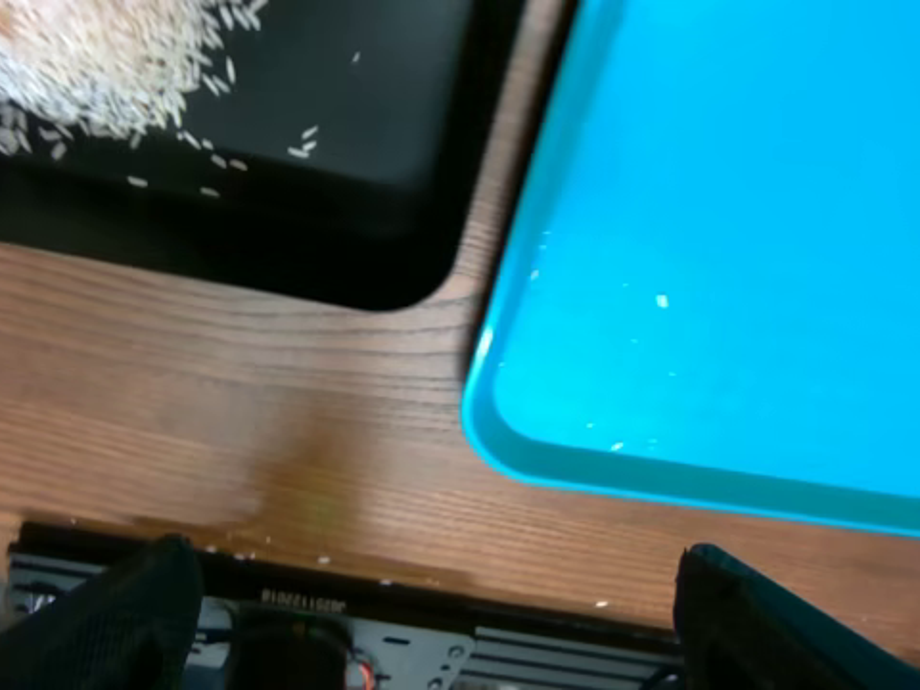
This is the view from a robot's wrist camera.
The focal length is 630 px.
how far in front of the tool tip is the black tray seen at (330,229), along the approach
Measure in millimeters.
154 mm
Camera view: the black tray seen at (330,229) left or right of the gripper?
left
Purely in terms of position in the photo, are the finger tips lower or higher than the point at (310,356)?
lower
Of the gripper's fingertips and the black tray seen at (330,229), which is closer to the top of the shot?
the black tray seen at (330,229)
